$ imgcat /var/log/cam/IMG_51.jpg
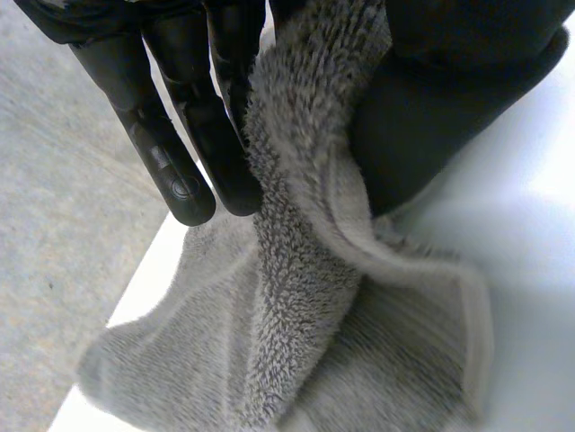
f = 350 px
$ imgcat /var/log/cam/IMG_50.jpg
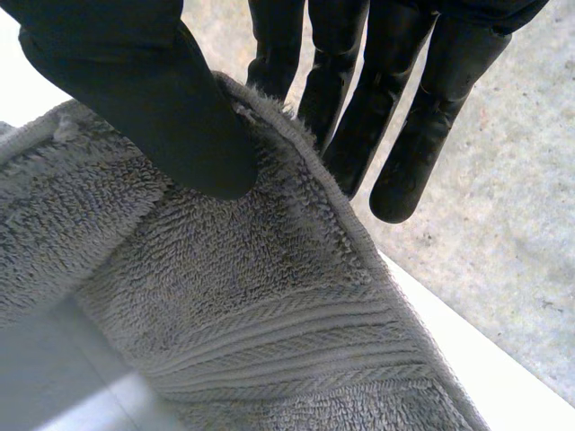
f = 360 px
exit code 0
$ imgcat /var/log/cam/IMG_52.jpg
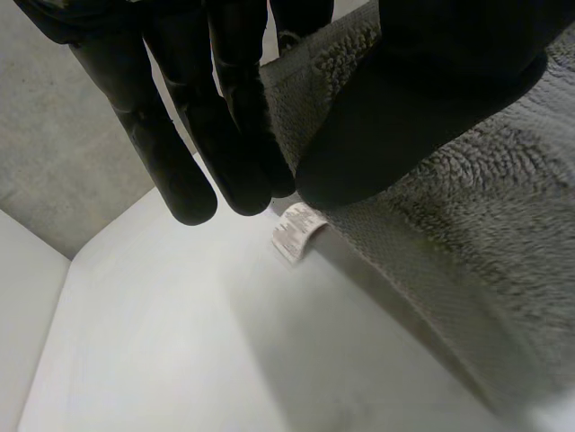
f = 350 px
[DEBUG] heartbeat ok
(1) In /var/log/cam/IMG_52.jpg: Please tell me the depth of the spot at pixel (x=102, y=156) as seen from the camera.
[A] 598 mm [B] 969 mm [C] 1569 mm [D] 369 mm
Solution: A
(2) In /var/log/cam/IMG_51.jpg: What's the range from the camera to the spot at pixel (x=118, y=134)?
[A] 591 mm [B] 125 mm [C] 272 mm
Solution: A
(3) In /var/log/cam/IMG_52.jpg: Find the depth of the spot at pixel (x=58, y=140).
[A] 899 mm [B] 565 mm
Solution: B
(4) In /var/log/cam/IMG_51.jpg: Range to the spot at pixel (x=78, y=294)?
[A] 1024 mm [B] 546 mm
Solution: B
